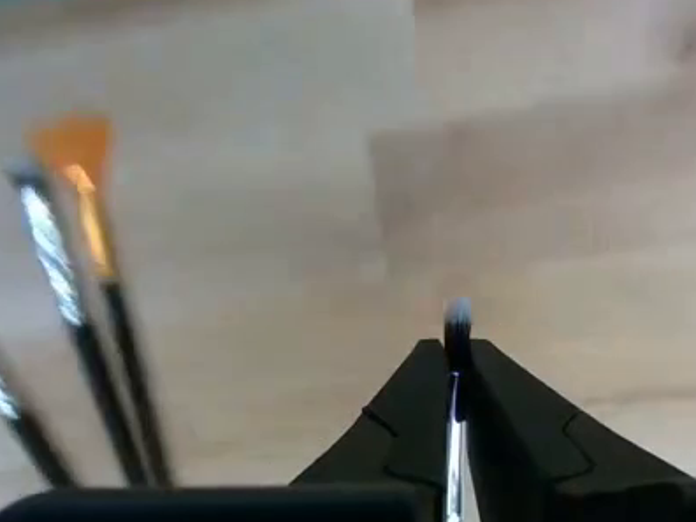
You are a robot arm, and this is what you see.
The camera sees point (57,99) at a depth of 18.9 centimetres.
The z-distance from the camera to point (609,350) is 16.8 centimetres.
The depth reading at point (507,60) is 16.1 centimetres.
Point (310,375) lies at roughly 18.9 centimetres from the camera.
